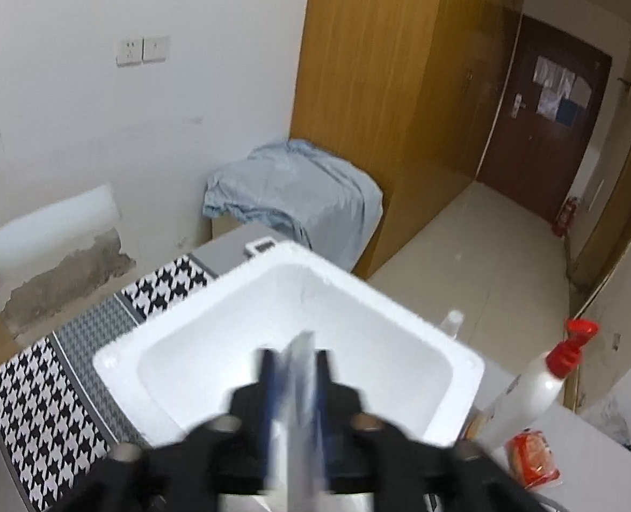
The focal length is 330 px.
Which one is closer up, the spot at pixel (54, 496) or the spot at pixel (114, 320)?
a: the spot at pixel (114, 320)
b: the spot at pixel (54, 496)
b

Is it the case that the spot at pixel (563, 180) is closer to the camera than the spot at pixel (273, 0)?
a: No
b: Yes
a

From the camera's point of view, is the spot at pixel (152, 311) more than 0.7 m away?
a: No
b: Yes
a

